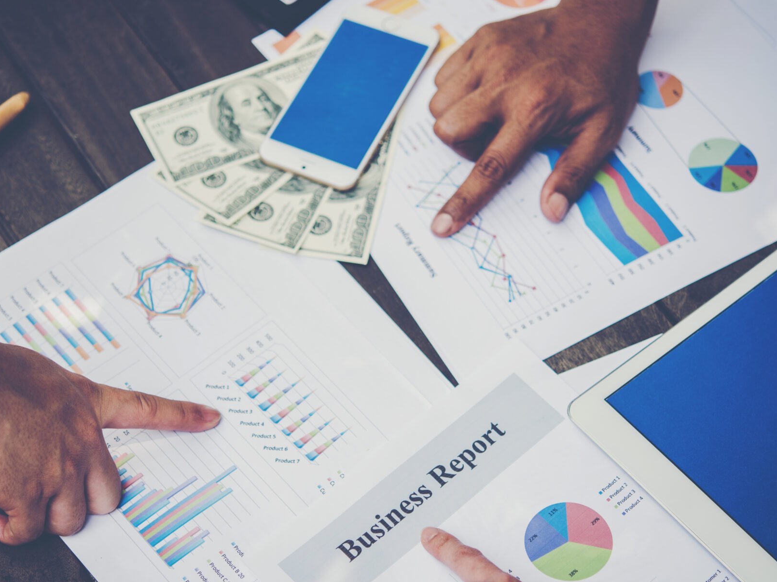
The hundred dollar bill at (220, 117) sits 0.489 meters from the camera.
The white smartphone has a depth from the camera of 0.489 meters.
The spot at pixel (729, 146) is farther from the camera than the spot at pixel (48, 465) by 0.079 meters.
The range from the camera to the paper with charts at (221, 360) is 0.450 meters.
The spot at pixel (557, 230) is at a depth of 0.467 meters.
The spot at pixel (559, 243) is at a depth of 0.464 meters.
